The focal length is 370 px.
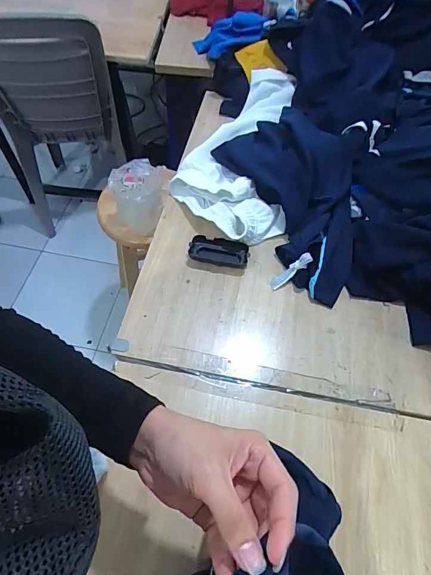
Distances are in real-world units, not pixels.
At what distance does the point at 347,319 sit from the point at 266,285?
155mm

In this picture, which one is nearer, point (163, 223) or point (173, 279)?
point (173, 279)

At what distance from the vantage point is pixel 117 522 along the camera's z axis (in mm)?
478

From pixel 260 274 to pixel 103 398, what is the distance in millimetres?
419

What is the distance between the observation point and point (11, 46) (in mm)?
1253

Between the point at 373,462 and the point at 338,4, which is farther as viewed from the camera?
the point at 338,4

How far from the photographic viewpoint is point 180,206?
30.69 inches

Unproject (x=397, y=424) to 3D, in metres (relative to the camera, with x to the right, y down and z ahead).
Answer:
(0.281, 0.212, 0.564)

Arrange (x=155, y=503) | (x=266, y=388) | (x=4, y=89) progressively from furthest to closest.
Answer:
(x=4, y=89) → (x=266, y=388) → (x=155, y=503)

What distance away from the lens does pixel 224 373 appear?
1.940ft

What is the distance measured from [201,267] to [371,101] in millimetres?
621

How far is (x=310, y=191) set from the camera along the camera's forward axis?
2.460 feet

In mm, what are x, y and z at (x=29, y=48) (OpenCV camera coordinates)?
(-634, -815, 1255)

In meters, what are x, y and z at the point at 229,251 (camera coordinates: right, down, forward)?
(0.027, -0.069, 0.716)

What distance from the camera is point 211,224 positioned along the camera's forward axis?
72.2 centimetres

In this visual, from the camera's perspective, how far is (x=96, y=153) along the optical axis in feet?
7.70

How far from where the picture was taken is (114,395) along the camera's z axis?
1.150 feet

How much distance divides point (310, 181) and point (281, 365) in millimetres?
391

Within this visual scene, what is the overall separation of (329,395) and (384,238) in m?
0.31

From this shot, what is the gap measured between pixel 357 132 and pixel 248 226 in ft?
1.21

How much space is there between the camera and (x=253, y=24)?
115.1 cm

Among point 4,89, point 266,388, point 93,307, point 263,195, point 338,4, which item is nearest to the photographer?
point 266,388

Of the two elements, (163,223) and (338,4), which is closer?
(163,223)
